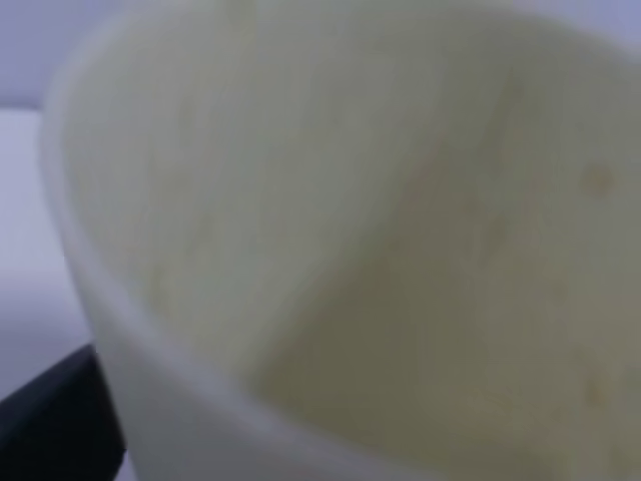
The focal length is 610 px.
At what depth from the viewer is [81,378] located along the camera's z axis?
10.6 cm

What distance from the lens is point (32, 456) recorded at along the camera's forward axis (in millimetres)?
91

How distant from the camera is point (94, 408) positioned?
0.110 meters

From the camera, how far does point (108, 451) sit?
11.5 centimetres

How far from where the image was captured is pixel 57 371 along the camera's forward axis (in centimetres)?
10.7

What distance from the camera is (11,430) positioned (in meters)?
0.089

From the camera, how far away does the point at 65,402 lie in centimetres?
10.1
